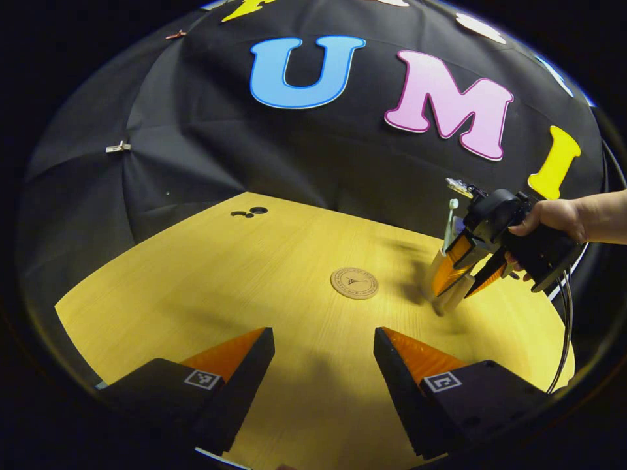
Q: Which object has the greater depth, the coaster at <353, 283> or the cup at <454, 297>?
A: the coaster
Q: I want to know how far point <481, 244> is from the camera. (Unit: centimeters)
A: approximately 21.3 centimeters
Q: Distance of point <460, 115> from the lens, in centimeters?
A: approximately 36.1 centimeters
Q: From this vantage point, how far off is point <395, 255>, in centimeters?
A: approximately 47.7 centimeters
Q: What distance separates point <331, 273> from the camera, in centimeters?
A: approximately 38.5 centimeters
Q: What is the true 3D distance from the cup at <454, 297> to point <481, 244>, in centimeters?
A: approximately 11.5 centimeters
